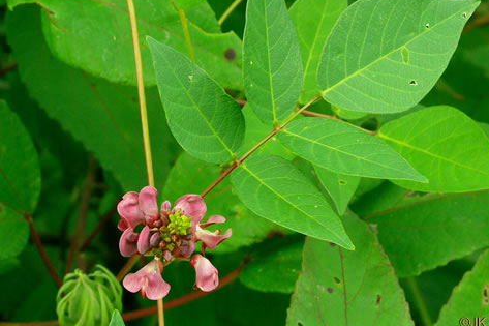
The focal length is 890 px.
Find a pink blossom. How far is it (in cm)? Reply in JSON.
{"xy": [148, 282], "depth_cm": 30.2}
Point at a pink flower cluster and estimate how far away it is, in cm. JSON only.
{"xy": [166, 239], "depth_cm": 30.5}
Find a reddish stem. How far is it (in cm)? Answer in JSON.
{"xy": [42, 252], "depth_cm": 38.9}
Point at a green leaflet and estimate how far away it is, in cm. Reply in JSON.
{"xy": [105, 13], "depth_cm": 37.4}
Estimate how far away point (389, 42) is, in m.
0.31
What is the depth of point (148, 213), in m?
0.31
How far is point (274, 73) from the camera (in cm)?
30.9
